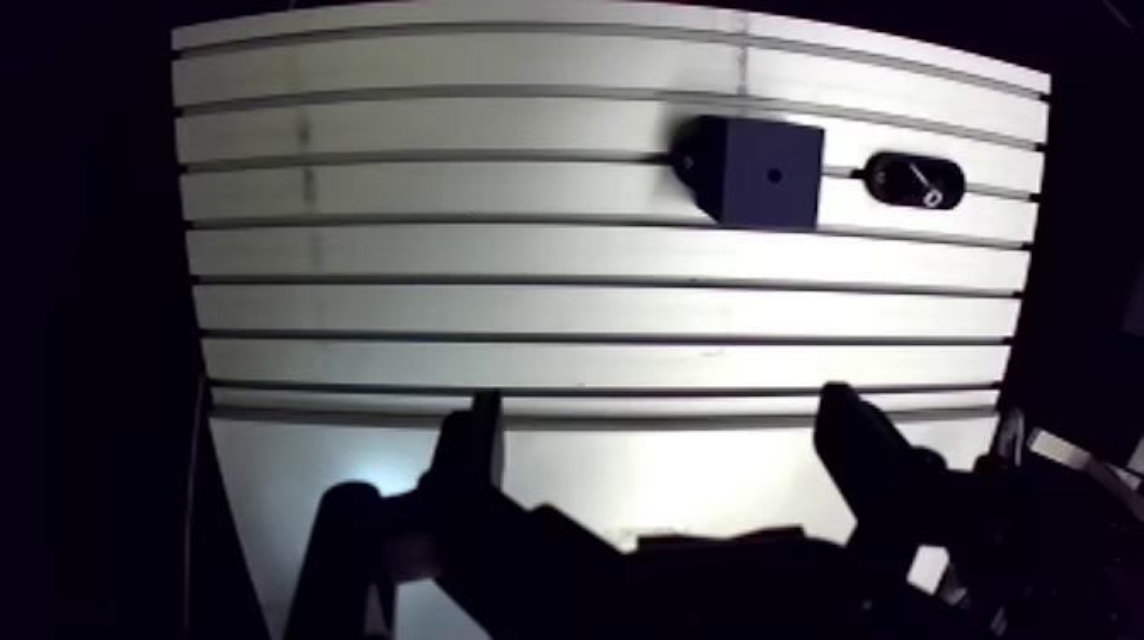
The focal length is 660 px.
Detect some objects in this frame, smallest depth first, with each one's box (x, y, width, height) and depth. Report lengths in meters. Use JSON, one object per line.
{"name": "black box", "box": [671, 116, 153, 114], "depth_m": 0.427}
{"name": "black oval metal part", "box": [863, 151, 102, 58], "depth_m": 0.480}

